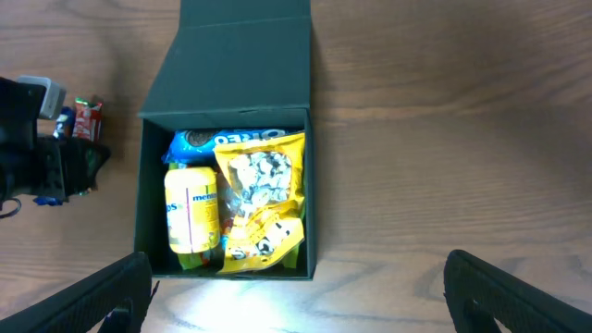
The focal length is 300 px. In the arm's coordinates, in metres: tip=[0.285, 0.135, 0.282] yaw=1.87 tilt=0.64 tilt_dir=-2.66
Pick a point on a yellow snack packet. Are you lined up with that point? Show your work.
Yellow snack packet: at (260, 163)
Where the gripper would land if lowered straight down: (324, 237)
Error right in the picture ≈ -0.070 m
Error up in the picture ≈ 0.083 m
Picture right, in the arm's axes = (cos(yaw), sin(yaw)) = (cos(1.87), sin(1.87)) = (-0.295, 0.956)
Picture up, in the arm's axes = (-sin(yaw), cos(yaw)) = (-0.956, -0.295)
Move = error right × picture right + error up × picture up = -0.070 × (-0.295, 0.956) + 0.083 × (-0.956, -0.295) = (-0.059, -0.091) m
Goal = tip + move = (0.285, 0.135) + (-0.059, -0.091) = (0.226, 0.044) m
Distance to move = √((-0.059)² + (-0.091)²) = 0.108 m
Lined up (within 0.02 m)? 0.108 ≥ 0.02, so no
